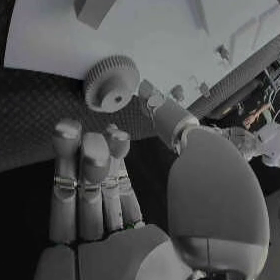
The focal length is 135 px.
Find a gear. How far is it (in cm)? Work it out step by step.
Position in the image: (111, 81)
Opposite edges: (87, 106), (133, 60)
Apparent size = sqrt((133 - 87)**2 + (106 - 60)**2) = 65 px
Real size ~ 5.9 cm
Depth = focal length * real size / apparent size = 135 * 5.9 / 65 = 12.3 cm
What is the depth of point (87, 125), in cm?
19.7
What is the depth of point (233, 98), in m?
1.190
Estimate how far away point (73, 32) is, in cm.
7.3
